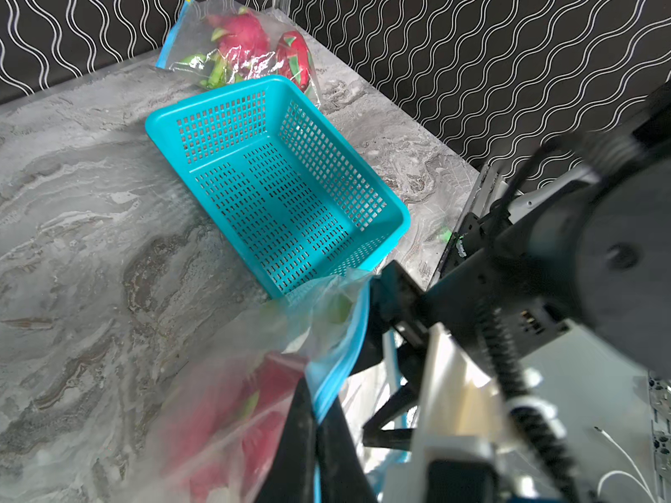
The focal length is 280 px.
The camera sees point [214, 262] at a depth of 423 mm.
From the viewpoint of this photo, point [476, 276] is 167 mm away.
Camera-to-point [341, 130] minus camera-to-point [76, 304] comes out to 289 mm.
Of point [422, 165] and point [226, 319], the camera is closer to point [226, 319].
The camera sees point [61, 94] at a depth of 436 mm.
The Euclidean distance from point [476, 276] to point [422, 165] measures 569 mm.
